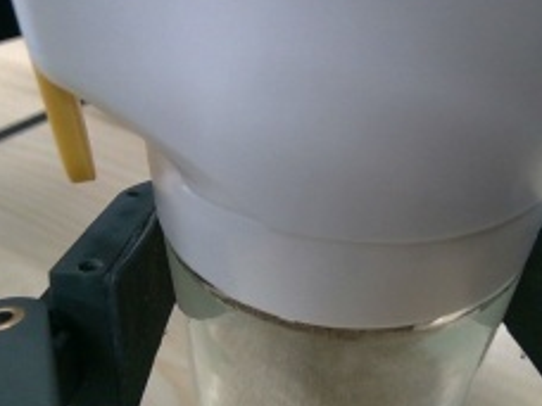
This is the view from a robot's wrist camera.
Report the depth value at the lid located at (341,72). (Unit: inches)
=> 1.6 in
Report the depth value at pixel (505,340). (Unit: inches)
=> 9.5 in
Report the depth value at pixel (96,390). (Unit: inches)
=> 2.9 in
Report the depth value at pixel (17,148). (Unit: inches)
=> 15.1 in
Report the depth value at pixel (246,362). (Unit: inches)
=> 2.7 in
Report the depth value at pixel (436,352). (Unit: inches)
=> 2.5 in
